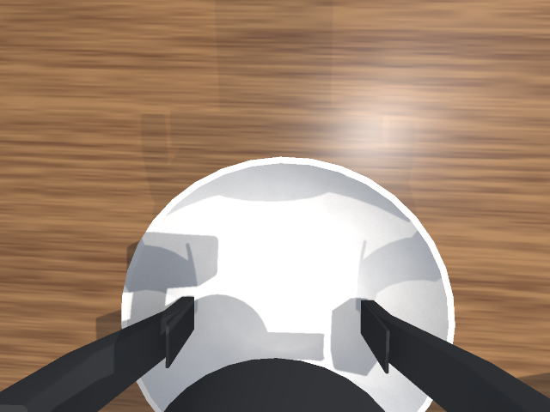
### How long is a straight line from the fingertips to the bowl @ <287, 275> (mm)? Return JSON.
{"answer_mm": 24}

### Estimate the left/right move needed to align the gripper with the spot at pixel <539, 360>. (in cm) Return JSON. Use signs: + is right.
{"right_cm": 16.7}

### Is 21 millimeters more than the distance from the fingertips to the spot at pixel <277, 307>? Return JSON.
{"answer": true}

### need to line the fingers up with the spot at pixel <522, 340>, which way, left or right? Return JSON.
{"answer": "right"}

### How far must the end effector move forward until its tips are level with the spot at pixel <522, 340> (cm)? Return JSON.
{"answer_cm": 1.1}

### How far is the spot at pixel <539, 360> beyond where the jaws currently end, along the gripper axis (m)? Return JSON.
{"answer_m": 0.011}

